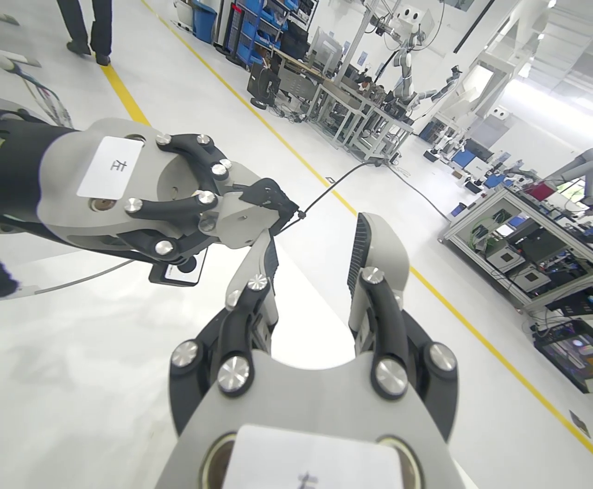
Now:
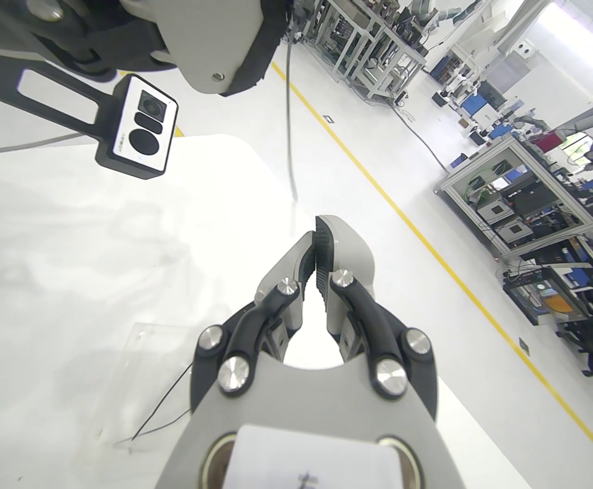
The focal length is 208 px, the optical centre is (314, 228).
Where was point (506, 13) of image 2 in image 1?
[476, 88]
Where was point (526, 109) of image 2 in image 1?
[513, 161]
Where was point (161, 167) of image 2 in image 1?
[196, 280]
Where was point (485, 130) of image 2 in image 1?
[479, 180]
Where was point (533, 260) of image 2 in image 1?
[559, 310]
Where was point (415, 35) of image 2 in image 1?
[400, 111]
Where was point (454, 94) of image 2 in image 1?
[443, 151]
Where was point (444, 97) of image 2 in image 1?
[435, 154]
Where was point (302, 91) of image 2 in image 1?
[306, 159]
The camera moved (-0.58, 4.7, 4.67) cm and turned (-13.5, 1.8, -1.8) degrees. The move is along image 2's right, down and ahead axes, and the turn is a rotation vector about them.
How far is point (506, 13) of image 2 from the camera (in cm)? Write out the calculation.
Same point in image 1: (476, 88)
Lens distortion: small
Corrected for the turn = (476, 88) rotated by (13.5, -1.8, 1.8) degrees = (505, 14)
Shift in x = 505 − 506 = -1 px, too small to triangulate
Estimated depth ≈ 425.9 cm
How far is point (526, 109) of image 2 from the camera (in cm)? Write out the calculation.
Same point in image 1: (513, 161)
Lens distortion: small
Corrected for the turn = (513, 161) rotated by (13.5, -1.8, 1.8) degrees = (524, 112)
Shift in y = 112 − 109 = 3 px, too small to triangulate
Estimated depth ≈ 444.0 cm
